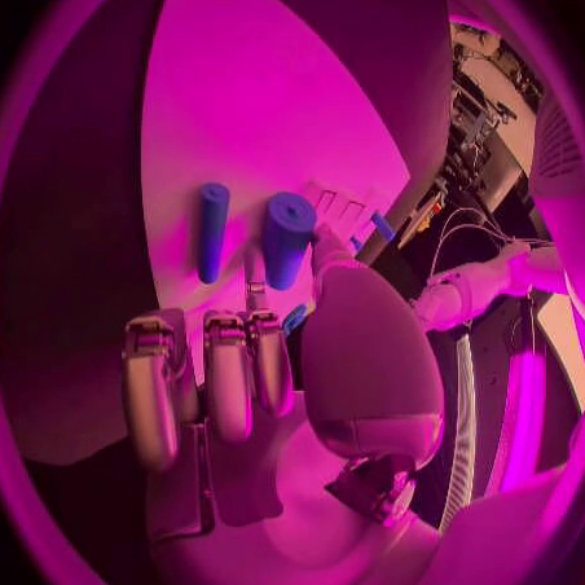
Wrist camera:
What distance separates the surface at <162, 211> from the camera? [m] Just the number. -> 0.068
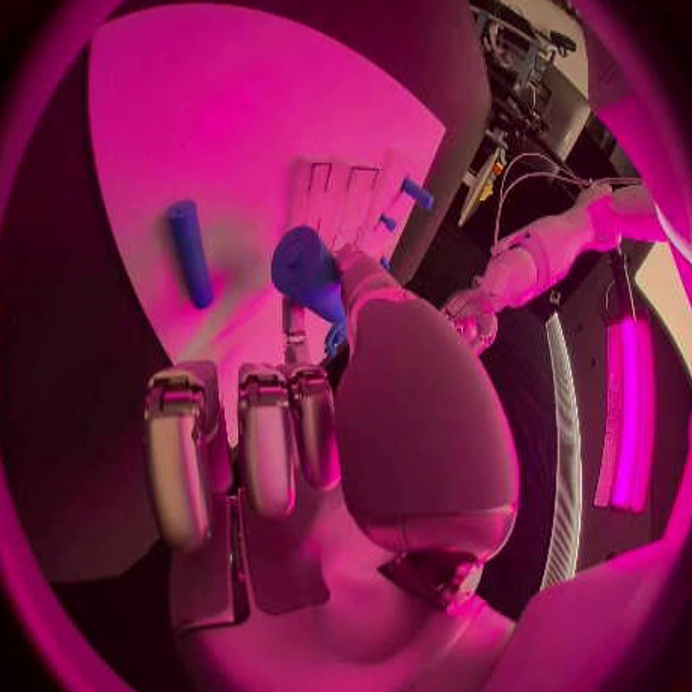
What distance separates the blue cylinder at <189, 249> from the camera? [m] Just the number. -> 0.075
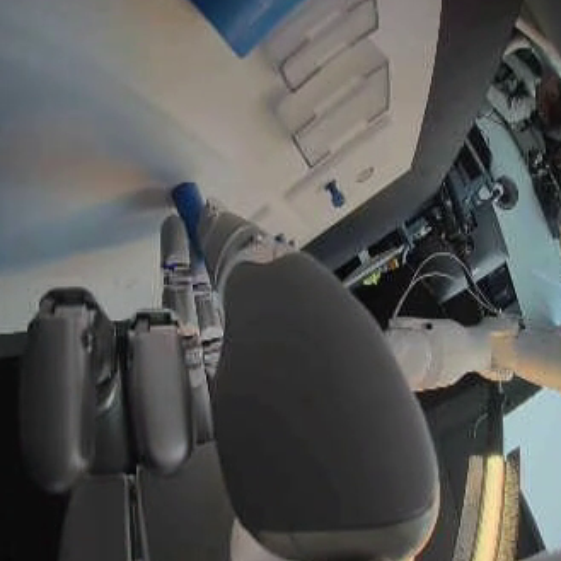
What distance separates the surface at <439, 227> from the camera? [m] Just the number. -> 0.640
